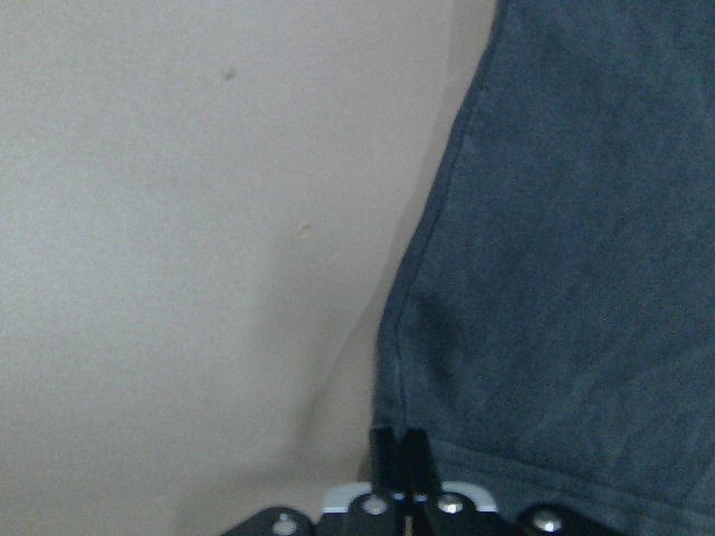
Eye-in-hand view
Depth estimate for pixel column 127, row 165, please. Use metres.
Answer: approx. 0.131 m
Does pixel column 460, row 354 sit beyond the 0.3 m mark from the camera?
Answer: no
Please report the distance between the lens and pixel column 526, row 113. Use metres.
Answer: approx. 0.170 m
